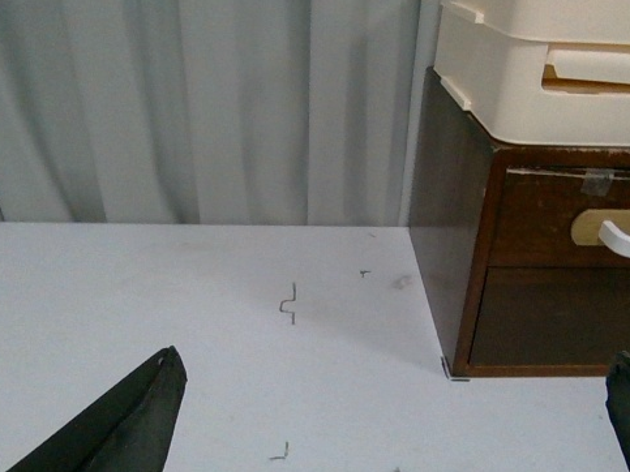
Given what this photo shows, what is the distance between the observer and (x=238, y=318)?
0.54 meters

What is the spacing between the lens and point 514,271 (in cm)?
39.2

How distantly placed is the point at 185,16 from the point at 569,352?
50.4cm

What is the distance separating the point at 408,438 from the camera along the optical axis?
401mm

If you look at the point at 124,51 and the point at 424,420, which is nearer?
the point at 424,420

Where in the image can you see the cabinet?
(448,226)

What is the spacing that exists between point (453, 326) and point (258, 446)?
0.618 feet

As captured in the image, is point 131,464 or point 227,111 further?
point 227,111

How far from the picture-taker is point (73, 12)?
21.99 inches

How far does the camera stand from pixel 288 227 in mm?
702

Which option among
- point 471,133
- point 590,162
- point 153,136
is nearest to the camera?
point 590,162

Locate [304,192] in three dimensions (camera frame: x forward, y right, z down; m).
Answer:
(0.681, -0.013, -0.057)

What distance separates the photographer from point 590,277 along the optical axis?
0.39 metres

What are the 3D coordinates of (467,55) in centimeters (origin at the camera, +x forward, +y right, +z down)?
(42.3, 12.5, -14.8)

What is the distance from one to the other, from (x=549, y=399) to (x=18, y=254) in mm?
604

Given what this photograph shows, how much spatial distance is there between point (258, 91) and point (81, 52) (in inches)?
7.69

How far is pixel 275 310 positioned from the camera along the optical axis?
1.797 feet

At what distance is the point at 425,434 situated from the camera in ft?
1.32
